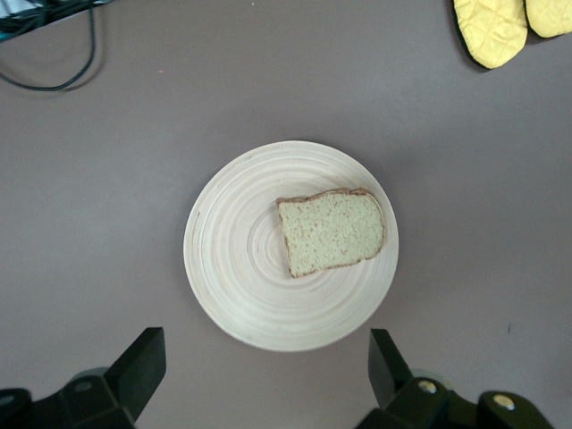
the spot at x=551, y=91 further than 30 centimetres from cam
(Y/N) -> Y.
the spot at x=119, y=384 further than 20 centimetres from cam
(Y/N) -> N.
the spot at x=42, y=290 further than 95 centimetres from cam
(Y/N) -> N.
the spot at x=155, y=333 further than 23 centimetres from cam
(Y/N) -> N.
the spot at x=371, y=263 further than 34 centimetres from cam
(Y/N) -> Y.
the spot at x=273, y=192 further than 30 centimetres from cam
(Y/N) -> Y.
